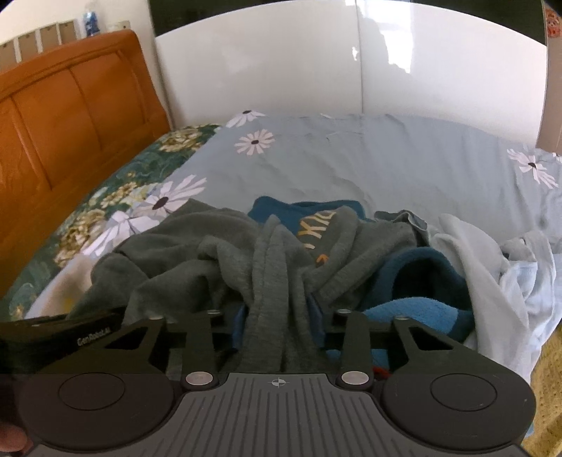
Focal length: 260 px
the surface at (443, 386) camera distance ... 4.8cm
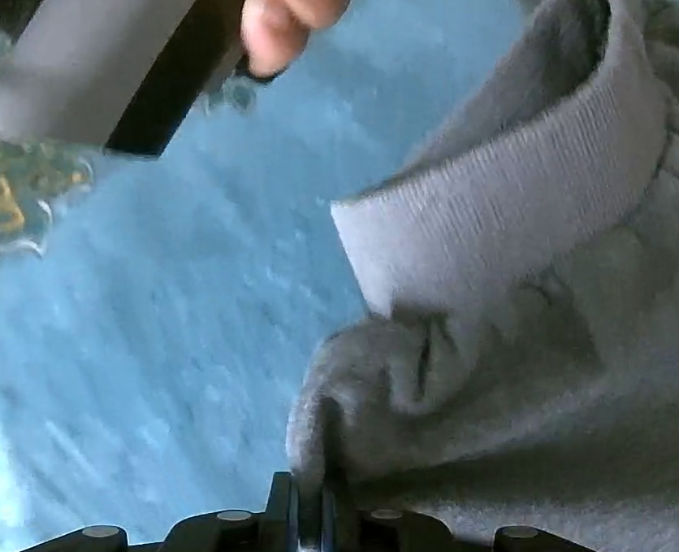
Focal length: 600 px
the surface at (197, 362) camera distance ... 22.7cm
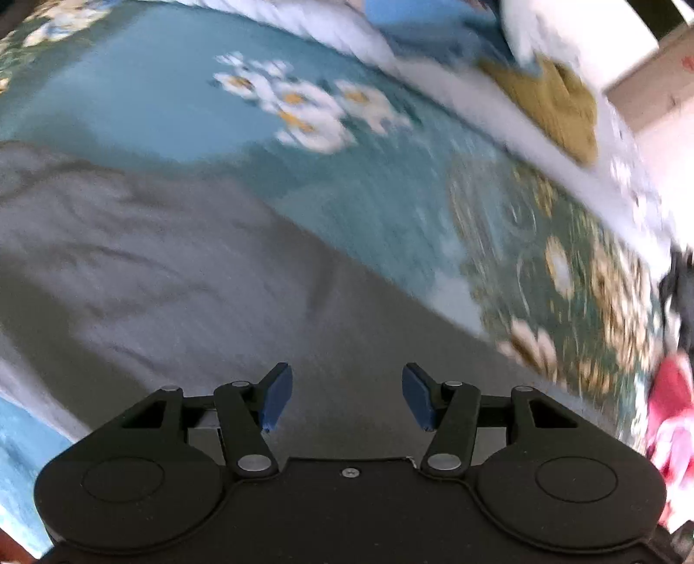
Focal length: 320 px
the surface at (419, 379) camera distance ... 11.2cm
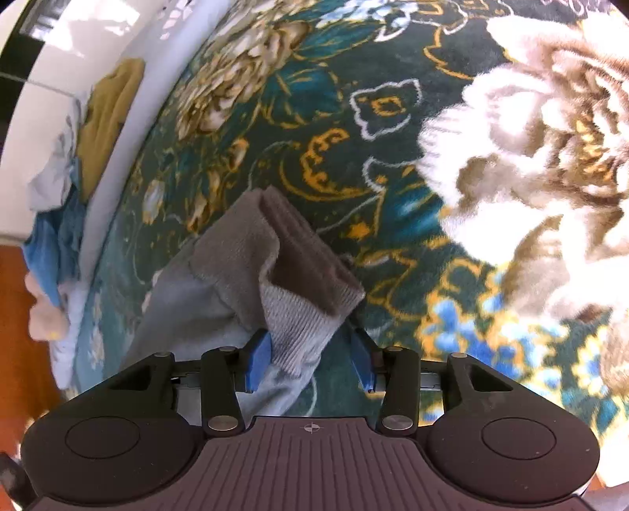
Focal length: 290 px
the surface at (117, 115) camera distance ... 39.9cm
